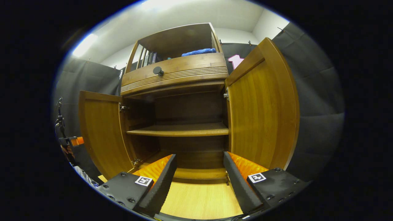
- So how far away from us is the shoe cabinet near (174, 70) in this picture?
- approximately 15.6 inches
- So how far away from us is pixel (235, 98) in this picture?
- approximately 11.0 inches
- So how far away from us is pixel (246, 84) in this picture?
- approximately 7.6 inches
- So how far away from us is pixel (136, 112) in this picture?
- approximately 21.9 inches
- So how far away from us is the hinge near (124, 108) in this picture?
- approximately 17.2 inches
- So how far away from us is pixel (199, 112) in this picture?
- approximately 30.7 inches
